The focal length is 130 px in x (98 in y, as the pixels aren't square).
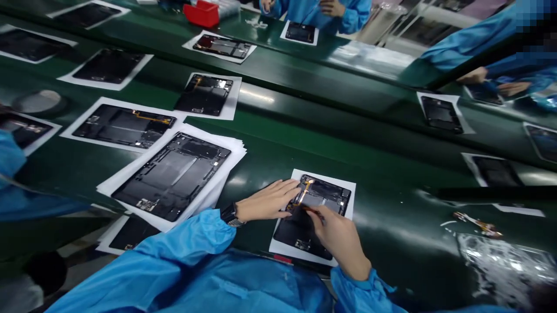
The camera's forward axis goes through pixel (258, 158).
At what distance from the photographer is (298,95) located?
55.1 centimetres

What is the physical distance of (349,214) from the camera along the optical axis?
14.70 inches

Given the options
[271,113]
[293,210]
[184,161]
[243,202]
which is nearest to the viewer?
[243,202]

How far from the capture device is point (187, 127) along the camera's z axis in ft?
1.218

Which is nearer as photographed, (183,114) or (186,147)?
(186,147)

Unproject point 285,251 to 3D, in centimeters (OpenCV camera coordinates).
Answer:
(6.6, 30.0, 32.8)

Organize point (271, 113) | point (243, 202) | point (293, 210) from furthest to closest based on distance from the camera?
1. point (271, 113)
2. point (293, 210)
3. point (243, 202)

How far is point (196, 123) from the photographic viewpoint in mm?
434

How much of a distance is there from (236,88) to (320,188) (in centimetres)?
55.5

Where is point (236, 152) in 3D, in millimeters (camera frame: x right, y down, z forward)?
(-58, -24, 351)

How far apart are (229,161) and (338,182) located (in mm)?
330

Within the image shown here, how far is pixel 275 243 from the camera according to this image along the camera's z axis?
0.332 metres

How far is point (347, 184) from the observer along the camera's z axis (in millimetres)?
404

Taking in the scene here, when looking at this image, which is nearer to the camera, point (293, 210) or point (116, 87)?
point (293, 210)

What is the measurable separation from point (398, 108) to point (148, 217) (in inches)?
40.31

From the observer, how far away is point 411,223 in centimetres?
39.0

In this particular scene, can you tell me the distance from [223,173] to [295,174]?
0.208 meters

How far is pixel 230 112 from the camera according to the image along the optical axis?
0.471 m

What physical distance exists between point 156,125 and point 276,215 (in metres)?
0.486

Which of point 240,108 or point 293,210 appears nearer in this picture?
point 293,210

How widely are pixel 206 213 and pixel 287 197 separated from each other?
0.186 m

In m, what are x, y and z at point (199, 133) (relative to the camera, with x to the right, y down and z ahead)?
(-0.159, -0.091, 0.363)

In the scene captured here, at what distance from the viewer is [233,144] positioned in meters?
0.366
